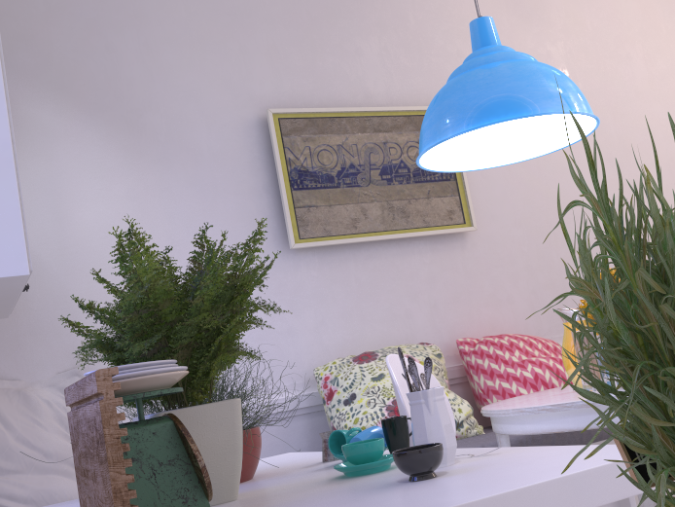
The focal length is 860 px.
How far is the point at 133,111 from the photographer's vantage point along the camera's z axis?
3.63 meters

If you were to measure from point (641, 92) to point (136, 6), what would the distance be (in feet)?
9.31

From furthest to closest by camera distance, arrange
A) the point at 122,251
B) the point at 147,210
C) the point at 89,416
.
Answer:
the point at 147,210 → the point at 122,251 → the point at 89,416

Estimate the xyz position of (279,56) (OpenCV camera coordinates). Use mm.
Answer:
(-262, -893, 3966)

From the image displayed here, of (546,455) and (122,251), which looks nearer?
(546,455)

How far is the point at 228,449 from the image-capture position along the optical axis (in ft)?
4.92

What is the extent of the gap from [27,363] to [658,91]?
371 cm

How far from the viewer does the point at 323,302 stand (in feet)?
12.5

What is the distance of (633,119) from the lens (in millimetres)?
4818

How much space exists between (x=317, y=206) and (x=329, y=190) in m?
0.10

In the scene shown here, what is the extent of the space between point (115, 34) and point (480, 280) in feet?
6.53

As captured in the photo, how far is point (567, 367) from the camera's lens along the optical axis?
8.75 ft

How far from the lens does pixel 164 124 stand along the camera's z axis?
3.67m

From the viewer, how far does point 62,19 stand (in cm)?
359

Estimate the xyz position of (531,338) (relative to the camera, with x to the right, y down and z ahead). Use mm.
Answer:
(885, 386, 3890)

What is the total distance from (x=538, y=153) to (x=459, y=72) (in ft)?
1.50

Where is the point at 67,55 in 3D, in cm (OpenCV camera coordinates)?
(-109, -80, 357)

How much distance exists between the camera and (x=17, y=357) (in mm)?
3245

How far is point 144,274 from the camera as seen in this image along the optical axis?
4.70 feet

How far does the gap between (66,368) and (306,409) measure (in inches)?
38.7

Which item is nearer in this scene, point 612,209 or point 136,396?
point 612,209

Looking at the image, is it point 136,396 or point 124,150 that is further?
point 124,150

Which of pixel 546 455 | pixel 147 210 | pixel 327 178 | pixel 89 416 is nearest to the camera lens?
pixel 89 416
